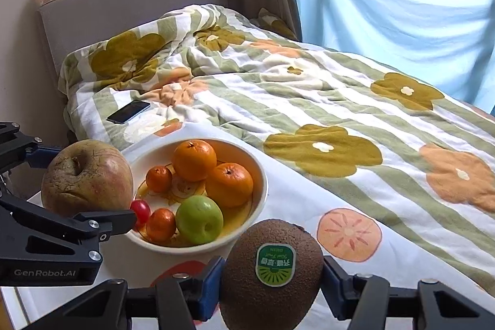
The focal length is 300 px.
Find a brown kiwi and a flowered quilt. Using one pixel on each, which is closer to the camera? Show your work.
Brown kiwi: pixel (271, 279), depth ≈ 11.6 cm
Flowered quilt: pixel (346, 113), depth ≈ 91.8 cm
Depths: 11.6 < 91.8
Closer to the camera: brown kiwi
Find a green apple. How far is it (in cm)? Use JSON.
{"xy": [200, 219], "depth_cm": 30.9}
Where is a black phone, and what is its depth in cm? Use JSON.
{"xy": [128, 111], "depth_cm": 88.0}
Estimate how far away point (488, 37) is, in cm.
98.4
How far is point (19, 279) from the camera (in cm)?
9.6
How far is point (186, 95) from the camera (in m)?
0.983
